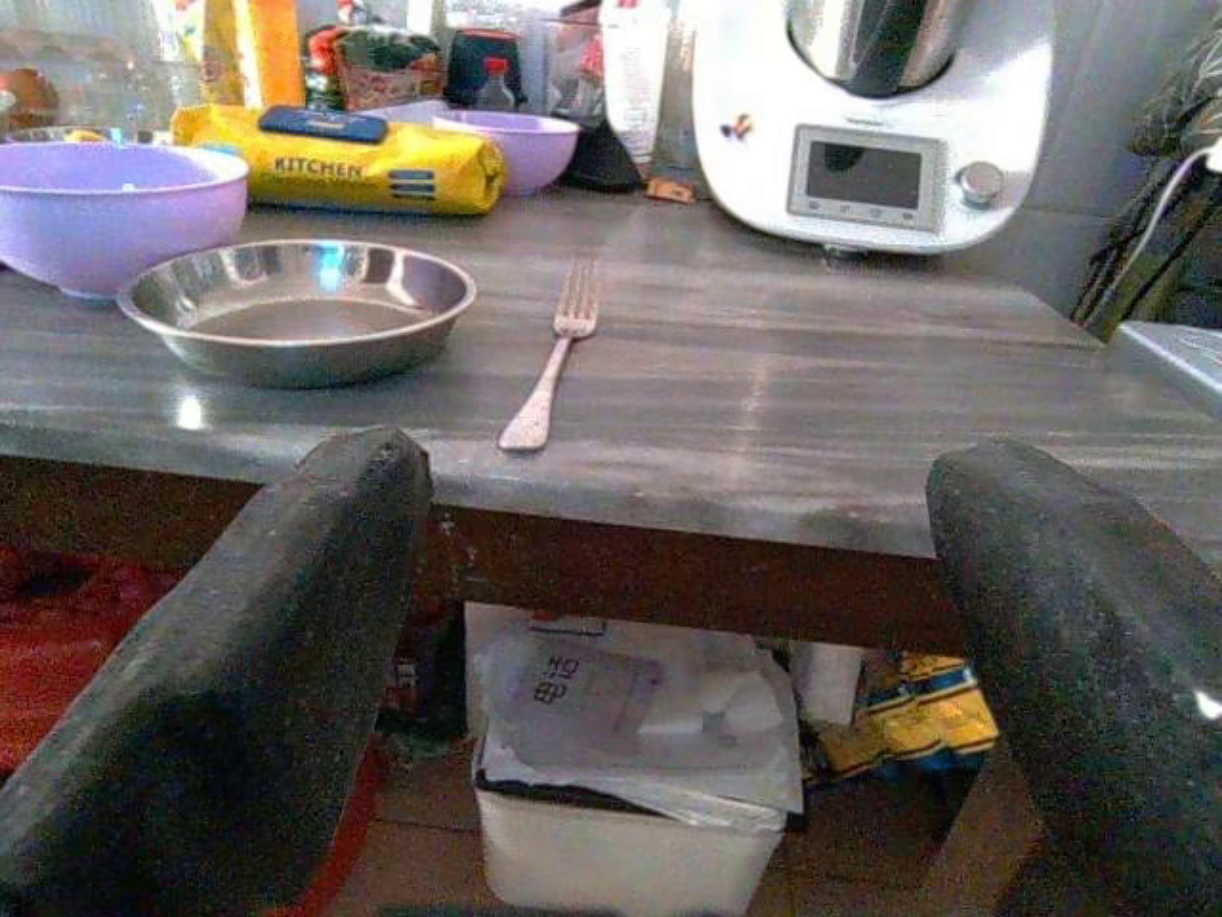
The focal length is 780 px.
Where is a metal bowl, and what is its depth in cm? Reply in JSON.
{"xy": [291, 314], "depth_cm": 38.7}
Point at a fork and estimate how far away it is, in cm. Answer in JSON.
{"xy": [575, 319], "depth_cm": 42.6}
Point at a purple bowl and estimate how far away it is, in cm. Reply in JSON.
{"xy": [96, 214], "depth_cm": 36.0}
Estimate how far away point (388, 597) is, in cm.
8.4
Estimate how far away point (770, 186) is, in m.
0.620
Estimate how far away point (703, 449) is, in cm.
31.9
